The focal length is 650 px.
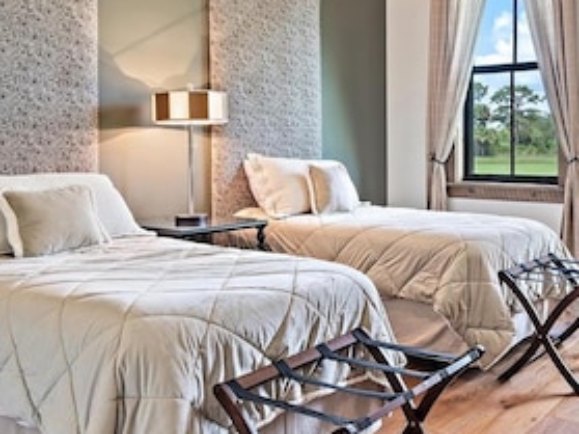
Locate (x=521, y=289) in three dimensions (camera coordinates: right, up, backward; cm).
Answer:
(111, -35, -298)

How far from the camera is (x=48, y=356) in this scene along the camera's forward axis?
6.63ft

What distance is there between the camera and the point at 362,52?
17.2ft

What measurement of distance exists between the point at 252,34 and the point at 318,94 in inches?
29.2

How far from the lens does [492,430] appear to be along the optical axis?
8.07ft

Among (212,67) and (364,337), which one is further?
(212,67)

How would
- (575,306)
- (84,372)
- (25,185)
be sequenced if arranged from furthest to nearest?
(575,306)
(25,185)
(84,372)

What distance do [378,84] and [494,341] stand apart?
299 cm

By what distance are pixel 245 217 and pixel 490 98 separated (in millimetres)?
2195

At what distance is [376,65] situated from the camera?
5380mm

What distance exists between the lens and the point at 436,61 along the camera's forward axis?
5.00 metres

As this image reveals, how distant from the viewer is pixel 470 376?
9.90 ft

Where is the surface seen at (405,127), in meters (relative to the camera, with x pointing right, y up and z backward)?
(0.99, 0.76, -5.38)

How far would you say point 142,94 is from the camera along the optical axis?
12.8 feet

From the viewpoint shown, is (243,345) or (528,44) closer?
(243,345)

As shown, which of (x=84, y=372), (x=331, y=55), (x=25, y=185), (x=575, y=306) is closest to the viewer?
(x=84, y=372)

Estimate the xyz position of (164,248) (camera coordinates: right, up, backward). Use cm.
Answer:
(-50, -12, -291)

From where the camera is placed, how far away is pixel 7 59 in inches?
131

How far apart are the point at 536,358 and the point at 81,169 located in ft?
8.36

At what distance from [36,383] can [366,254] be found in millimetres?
1690

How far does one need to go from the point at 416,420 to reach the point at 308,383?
36cm

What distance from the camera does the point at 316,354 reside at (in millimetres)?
2045

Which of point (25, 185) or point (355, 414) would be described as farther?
point (25, 185)
